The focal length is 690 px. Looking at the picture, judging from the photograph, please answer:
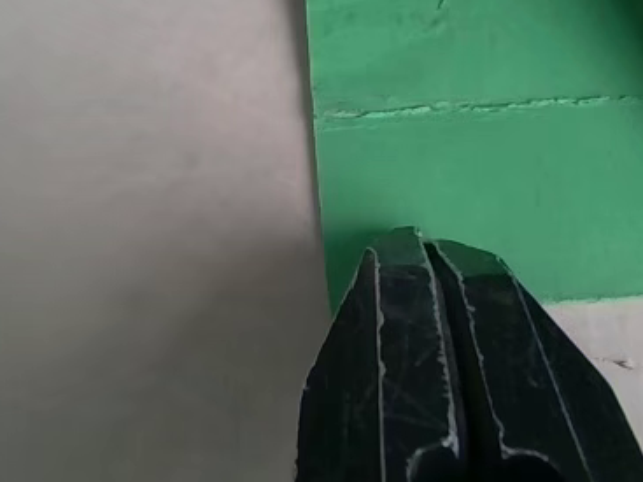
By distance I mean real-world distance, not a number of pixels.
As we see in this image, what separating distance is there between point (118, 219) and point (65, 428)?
0.03 m

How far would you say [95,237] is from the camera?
10.6 centimetres

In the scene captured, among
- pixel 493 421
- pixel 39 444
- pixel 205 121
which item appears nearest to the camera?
pixel 493 421

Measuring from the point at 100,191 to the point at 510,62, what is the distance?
7.5 cm

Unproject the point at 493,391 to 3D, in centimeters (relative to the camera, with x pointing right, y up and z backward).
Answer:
(1.6, -1.4, -6.4)

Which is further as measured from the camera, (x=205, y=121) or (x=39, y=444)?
(x=205, y=121)

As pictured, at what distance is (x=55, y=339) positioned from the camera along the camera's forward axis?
0.10 metres

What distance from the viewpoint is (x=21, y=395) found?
0.10 m

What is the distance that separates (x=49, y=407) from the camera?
96 millimetres

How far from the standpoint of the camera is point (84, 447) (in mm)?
94

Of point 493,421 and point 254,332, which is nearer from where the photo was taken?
point 493,421

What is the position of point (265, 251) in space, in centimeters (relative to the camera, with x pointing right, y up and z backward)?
(-0.8, -0.1, -10.7)

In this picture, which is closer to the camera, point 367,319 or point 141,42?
point 367,319

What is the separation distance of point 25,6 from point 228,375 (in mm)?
74

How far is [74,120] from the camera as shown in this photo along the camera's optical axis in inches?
4.45

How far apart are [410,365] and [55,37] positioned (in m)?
0.09

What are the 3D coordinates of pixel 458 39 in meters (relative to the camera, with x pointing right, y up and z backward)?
(0.026, 0.038, -0.125)

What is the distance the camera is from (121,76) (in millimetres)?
117

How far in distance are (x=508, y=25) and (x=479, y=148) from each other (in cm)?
2.9

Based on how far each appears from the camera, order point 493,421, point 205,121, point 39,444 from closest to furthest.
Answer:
point 493,421 → point 39,444 → point 205,121

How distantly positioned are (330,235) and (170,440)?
3.8 cm

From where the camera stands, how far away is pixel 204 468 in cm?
9.4

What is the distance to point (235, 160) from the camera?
113 mm
